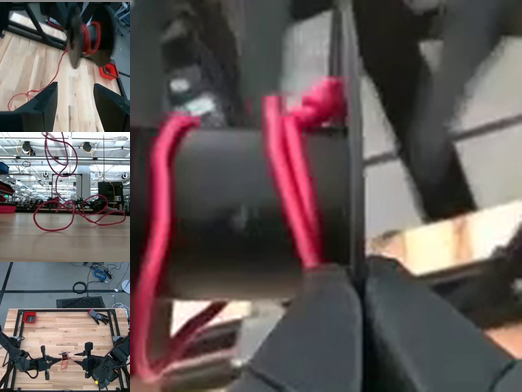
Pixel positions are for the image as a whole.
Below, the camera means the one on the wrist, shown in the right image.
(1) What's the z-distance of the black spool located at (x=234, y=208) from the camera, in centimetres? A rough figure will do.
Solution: 12 cm
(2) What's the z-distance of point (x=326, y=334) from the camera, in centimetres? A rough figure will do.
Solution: 8 cm
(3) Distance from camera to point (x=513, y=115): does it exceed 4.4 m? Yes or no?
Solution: No
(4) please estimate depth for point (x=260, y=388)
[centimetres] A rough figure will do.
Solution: 7 cm
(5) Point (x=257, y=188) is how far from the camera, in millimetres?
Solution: 117 mm
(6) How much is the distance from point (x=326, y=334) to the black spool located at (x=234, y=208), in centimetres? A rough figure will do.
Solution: 4 cm
